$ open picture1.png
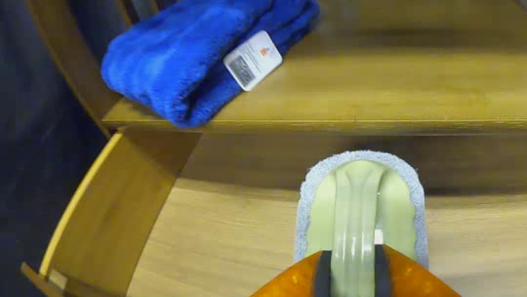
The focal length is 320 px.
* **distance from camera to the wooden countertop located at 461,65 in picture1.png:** 0.192 m
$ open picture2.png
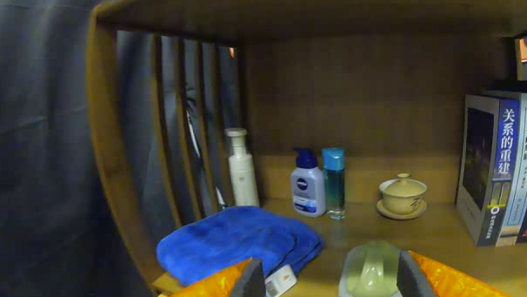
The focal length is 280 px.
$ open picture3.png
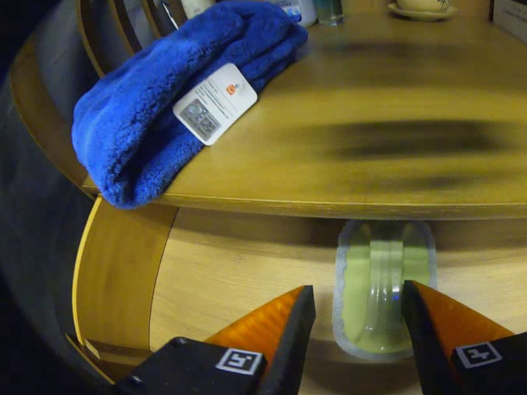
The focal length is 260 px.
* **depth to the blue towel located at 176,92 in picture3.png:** 0.122 m
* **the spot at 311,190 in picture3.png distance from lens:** 0.101 m
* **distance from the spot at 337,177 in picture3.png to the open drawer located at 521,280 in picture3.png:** 0.193 m
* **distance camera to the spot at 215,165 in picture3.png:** 0.137 m
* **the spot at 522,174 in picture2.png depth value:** 0.253 m
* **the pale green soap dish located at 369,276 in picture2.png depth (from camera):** 0.255 m
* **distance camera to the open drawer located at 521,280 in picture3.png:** 0.117 m
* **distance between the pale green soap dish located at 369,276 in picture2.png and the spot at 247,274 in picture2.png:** 0.189 m
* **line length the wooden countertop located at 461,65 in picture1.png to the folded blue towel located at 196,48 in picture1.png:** 0.192 m
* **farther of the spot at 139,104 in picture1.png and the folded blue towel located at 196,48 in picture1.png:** the spot at 139,104 in picture1.png
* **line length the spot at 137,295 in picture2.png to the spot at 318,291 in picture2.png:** 1.007 m
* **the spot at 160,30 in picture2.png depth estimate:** 0.351 m
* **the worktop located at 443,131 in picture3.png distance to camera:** 0.091 m
